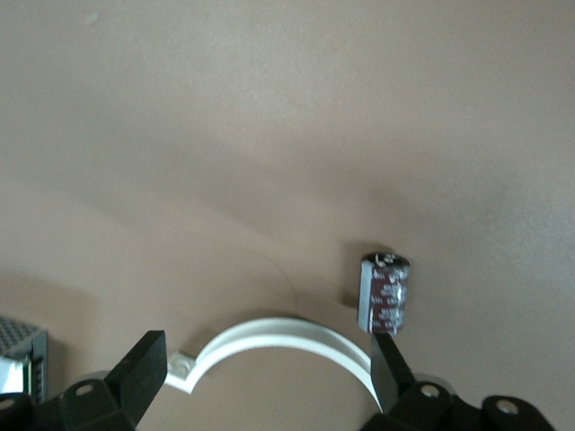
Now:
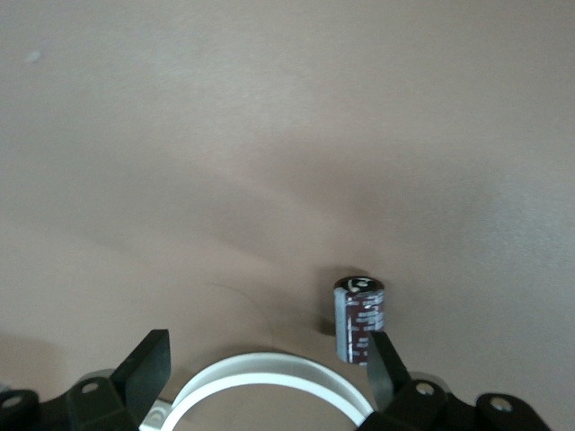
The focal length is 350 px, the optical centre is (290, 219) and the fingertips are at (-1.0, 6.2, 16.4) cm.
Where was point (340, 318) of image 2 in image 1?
[364, 289]
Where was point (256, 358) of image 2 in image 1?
[278, 323]
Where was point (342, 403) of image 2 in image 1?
[359, 371]
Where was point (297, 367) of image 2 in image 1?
[317, 334]
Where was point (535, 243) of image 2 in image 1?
[561, 235]
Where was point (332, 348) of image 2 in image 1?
[354, 318]
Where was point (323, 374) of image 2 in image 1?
[342, 343]
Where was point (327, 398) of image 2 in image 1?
[345, 364]
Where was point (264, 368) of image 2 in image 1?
[286, 332]
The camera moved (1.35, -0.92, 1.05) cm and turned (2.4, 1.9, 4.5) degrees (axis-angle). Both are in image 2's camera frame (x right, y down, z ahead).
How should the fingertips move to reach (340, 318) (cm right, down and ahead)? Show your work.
Same point in image 1: (364, 289)
Lens distortion: small
Corrected for the turn = (364, 289) rotated by (-2.4, -1.9, -4.5) degrees = (358, 298)
Parallax in y = 298 - 318 = -20 px
Pixels from centre = 298 - 219 = 79 px
Depth = (focal length * move down - pixels from centre * move ahead) / parallax = (350 * (-0.92) - 79 * 1.05) / (-20) = (-322 - 82.95) / (-20) = -404.95 / (-20) = 20.2 cm
Right of the camera = (x - centre x) * depth / focal length = (340 - 290) * 20.2 / 350 = 2.9 cm
Down from the camera = (y - centre y) * depth / focal length = (318 - 219) * 20.2 / 350 = 5.7 cm
Offset = (right, down, depth) - fingertips = (2.9, 5.7, 20.2) - (-1.0, 6.2, 16.4) = (3.9, -0.5, 3.8) cm
Is that point where the fingertips would close? no
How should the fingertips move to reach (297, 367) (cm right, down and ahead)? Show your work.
Same point in image 1: (317, 334)
Lens distortion: small
Corrected for the turn = (317, 334) rotated by (-2.4, -1.9, -4.5) degrees = (315, 348)
Parallax in y = 348 - 367 = -19 px
Pixels from centre = 348 - 219 = 129 px
Depth = (focal length * move down - pixels from centre * move ahead) / parallax = (350 * (-0.92) - 129 * 1.05) / (-19) = (-322 - 135.45) / (-19) = -457.45 / (-19) = 24.1 cm
Right of the camera = (x - centre x) * depth / focal length = (297 - 290) * 24.1 / 350 = 0.5 cm
Down from the camera = (y - centre y) * depth / focal length = (367 - 219) * 24.1 / 350 = 10.2 cm
Offset = (right, down, depth) - fingertips = (0.5, 10.2, 24.1) - (-1.0, 6.2, 16.4) = (1.5, 4.0, 7.7) cm
Is that point where the fingertips would close? no
